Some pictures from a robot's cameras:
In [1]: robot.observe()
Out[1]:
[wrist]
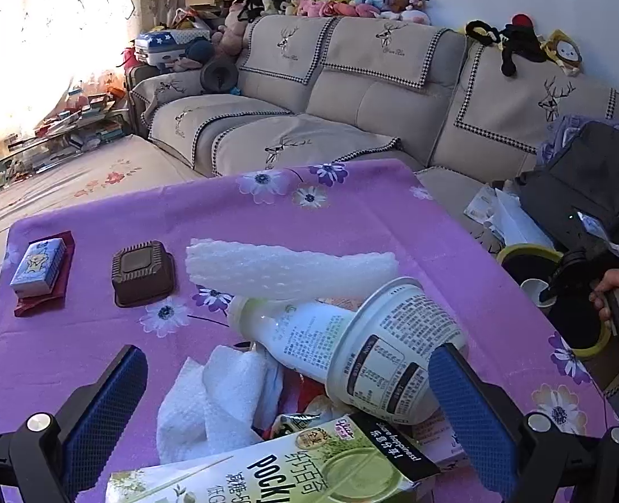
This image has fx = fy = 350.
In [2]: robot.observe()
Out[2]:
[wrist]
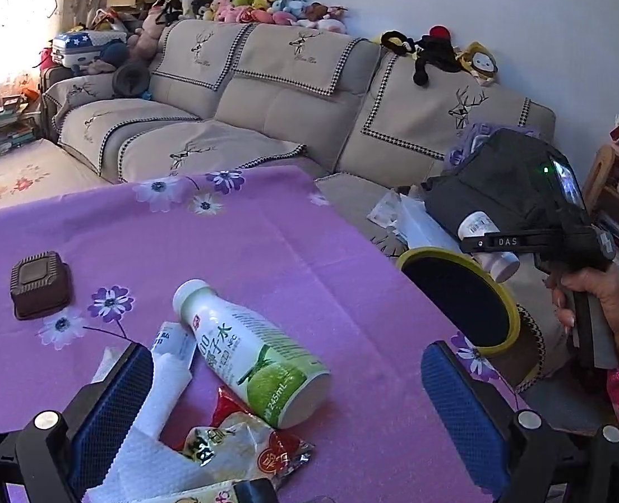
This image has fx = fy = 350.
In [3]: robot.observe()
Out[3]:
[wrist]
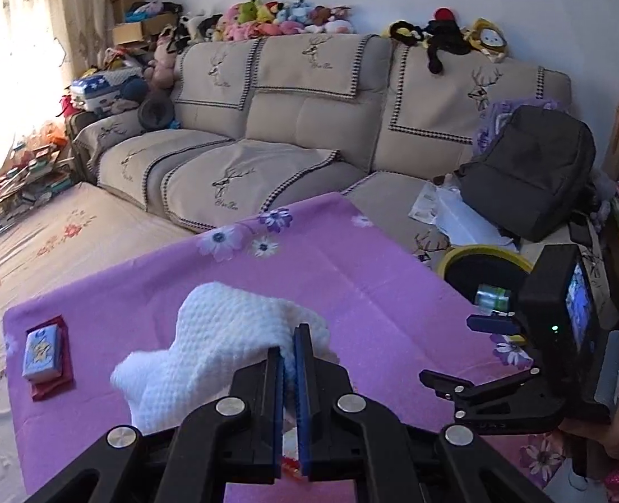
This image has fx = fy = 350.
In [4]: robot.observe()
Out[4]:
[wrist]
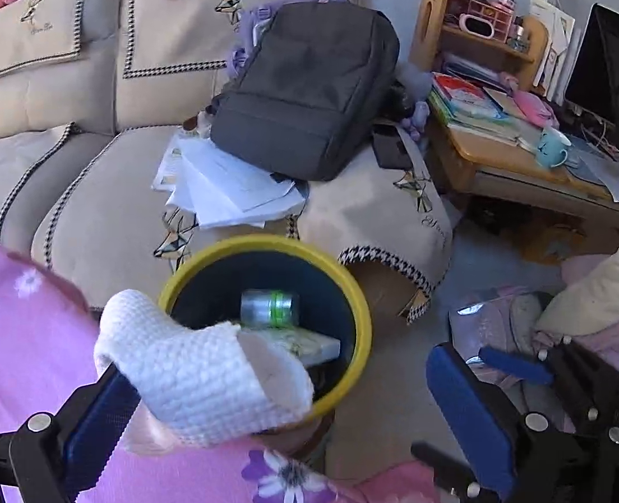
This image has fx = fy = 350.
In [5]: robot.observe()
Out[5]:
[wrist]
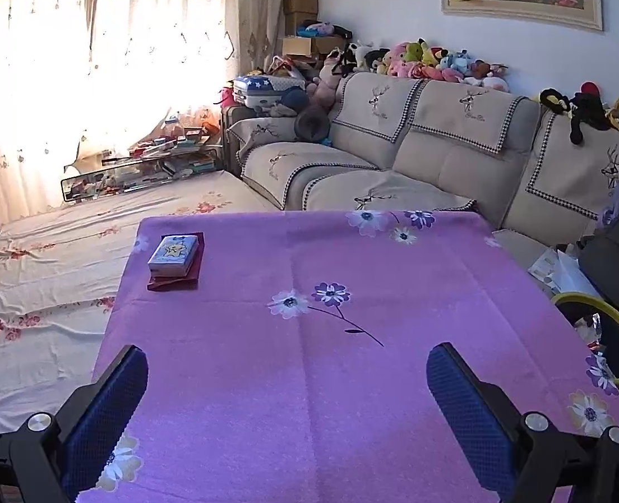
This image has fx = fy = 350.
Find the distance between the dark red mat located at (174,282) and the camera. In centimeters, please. About 43.7 cm.
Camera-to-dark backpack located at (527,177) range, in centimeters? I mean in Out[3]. About 82.4 cm.
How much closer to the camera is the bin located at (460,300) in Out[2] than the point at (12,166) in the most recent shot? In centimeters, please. 125.9 cm.
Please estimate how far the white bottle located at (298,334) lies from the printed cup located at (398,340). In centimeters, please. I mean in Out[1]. About 7.0 cm.
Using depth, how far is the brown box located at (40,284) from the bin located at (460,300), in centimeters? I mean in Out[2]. About 64.9 cm.
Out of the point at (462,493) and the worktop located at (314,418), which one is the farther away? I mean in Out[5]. The worktop located at (314,418).
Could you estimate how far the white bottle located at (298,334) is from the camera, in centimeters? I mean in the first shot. About 21.6 cm.
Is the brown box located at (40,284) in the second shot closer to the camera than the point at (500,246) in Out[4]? Yep.
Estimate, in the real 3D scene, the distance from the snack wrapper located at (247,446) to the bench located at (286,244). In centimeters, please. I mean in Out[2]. About 26.8 cm.
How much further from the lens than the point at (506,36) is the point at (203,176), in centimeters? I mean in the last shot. About 109.7 cm.
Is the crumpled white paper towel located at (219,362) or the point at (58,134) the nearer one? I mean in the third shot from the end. The crumpled white paper towel located at (219,362).
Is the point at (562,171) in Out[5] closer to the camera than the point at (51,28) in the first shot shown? Yep.
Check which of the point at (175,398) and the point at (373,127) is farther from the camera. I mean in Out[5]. The point at (373,127).
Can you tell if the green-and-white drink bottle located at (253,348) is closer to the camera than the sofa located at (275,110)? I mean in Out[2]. Yep.
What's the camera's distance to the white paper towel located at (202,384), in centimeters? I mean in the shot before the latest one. About 9.9 cm.
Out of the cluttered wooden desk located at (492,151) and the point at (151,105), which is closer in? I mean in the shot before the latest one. The cluttered wooden desk located at (492,151).
